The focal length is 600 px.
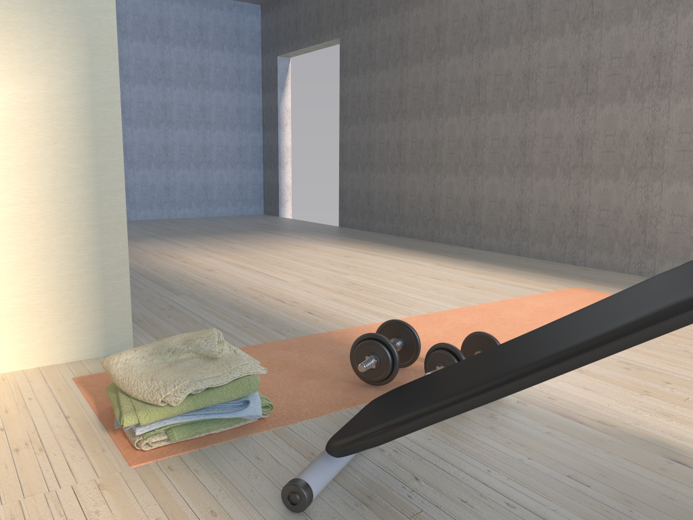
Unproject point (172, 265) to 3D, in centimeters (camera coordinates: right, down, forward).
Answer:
(-122, 4, 420)

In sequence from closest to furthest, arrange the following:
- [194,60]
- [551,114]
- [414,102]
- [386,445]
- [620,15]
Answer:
[386,445] < [620,15] < [551,114] < [414,102] < [194,60]

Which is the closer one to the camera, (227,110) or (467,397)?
(467,397)

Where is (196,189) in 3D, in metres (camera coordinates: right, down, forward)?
(-1.94, -0.92, 7.79)

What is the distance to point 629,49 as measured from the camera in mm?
3873

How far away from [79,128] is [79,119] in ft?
0.11

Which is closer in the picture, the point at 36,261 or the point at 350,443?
the point at 350,443

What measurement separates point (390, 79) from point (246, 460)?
4.99 meters

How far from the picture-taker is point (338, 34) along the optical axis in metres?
6.52

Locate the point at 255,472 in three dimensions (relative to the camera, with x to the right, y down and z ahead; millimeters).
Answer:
(-215, 502, 1419)

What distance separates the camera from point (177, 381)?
1.53 metres

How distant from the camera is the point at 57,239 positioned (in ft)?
6.90

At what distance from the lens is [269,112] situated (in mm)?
7996

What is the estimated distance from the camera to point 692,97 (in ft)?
11.7

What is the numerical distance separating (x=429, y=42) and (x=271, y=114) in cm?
309

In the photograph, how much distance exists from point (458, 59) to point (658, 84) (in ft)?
5.89

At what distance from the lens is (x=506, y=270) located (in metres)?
4.11

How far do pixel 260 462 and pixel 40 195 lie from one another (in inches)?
49.2

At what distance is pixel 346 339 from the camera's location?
2476 millimetres

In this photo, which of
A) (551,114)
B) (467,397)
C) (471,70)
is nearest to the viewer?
(467,397)

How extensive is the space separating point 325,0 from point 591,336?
642 centimetres

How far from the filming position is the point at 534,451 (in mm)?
1529

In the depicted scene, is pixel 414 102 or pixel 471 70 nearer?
pixel 471 70
